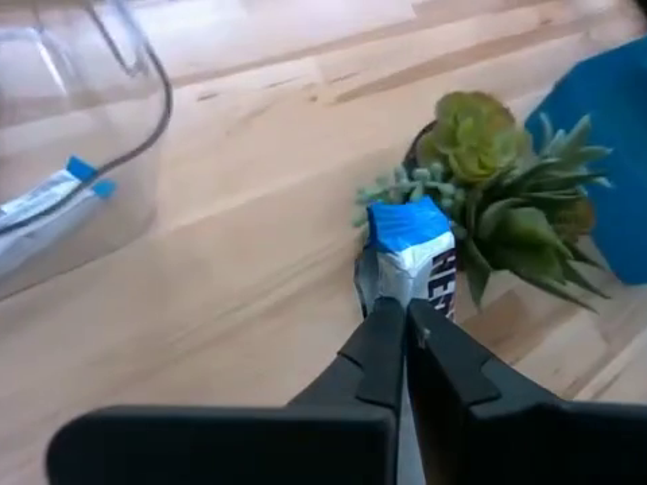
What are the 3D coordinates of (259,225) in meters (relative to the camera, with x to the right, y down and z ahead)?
(-0.038, -0.010, 0.273)

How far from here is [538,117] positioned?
34.1cm

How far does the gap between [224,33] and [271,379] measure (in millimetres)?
235

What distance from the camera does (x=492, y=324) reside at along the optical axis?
0.968ft

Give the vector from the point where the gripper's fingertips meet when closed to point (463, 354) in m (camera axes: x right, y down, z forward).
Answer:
(0.003, -0.001, -0.036)

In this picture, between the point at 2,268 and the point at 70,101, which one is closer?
the point at 2,268

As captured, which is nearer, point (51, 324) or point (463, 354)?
point (463, 354)

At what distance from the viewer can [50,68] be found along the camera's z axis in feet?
0.88

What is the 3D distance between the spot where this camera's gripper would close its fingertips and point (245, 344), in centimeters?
15.8

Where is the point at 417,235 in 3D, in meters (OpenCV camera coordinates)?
(0.024, -0.002, 0.112)

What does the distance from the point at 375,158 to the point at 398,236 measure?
0.21 m

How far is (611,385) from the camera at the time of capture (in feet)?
1.00

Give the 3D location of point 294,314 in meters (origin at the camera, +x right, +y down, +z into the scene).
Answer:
(-0.016, 0.043, 0.261)

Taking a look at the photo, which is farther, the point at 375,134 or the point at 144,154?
the point at 375,134

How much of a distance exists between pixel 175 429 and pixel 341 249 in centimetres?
24.8

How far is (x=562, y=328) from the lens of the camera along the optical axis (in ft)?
1.02

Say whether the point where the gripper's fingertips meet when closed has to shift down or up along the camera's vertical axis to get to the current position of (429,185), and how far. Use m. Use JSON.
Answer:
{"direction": "up", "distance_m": 0.052}

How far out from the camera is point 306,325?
0.26 meters

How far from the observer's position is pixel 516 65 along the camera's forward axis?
39.2 centimetres

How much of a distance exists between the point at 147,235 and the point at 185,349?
67 mm

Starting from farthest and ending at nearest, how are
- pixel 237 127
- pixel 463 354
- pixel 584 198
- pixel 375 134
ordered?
pixel 375 134 > pixel 237 127 > pixel 584 198 > pixel 463 354

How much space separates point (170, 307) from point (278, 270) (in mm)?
63

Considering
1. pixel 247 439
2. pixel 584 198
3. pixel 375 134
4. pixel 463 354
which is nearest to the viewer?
pixel 247 439

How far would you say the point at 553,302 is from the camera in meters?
0.32

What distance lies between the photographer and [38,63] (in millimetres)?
268

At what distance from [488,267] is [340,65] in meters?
0.20

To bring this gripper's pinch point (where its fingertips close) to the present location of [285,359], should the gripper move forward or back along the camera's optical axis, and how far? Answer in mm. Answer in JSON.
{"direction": "forward", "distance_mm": 143}
